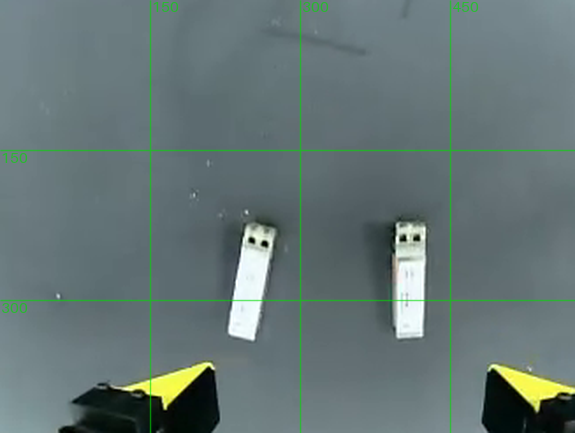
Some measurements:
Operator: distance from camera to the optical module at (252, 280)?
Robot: 175mm
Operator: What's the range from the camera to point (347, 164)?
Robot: 173mm
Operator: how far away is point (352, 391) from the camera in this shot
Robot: 184mm
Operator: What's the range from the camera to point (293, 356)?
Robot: 186mm
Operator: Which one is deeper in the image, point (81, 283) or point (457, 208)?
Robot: point (81, 283)
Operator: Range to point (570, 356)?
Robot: 165mm
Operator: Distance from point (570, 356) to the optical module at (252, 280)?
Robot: 196mm
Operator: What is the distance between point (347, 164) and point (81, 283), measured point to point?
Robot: 168mm
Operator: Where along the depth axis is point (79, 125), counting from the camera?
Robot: 187mm
